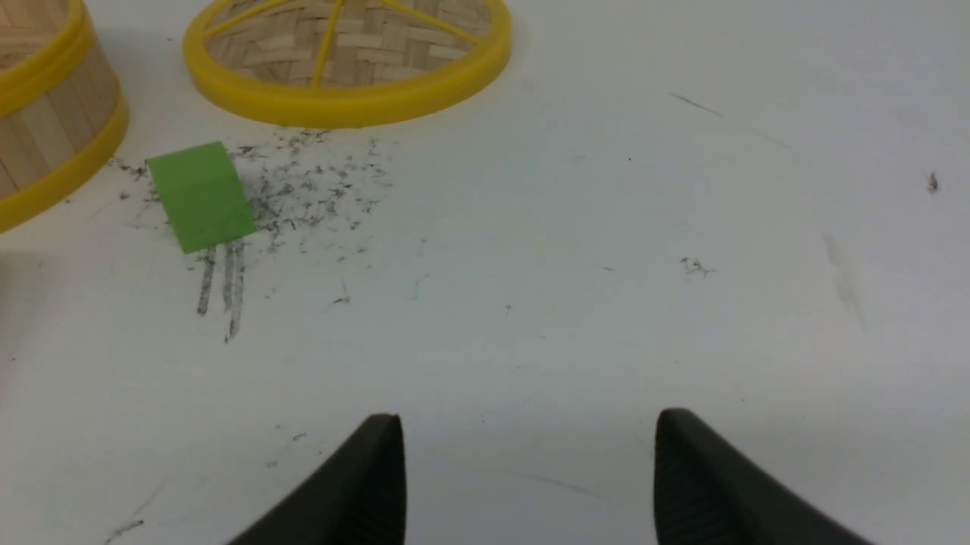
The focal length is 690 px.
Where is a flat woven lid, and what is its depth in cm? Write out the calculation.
Location: (348, 54)
Endpoints: (186, 64), (507, 64)
Apparent size = 507 - 186 = 321 px
Actual size ≈ 20.3 cm
Depth = focal length * actual size / apparent size = 690 * 20.3 / 321 = 43.6 cm
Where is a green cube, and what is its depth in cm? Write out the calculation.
Location: (201, 196)
Endpoints: (184, 150), (221, 243)
Apparent size = sqrt((221 - 184)^2 + (243 - 150)^2) = 100 px
Actual size ≈ 4.6 cm
Depth = focal length * actual size / apparent size = 690 * 4.6 / 100 = 31.7 cm
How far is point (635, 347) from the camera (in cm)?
28.1
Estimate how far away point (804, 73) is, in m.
0.453
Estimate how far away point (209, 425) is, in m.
0.256
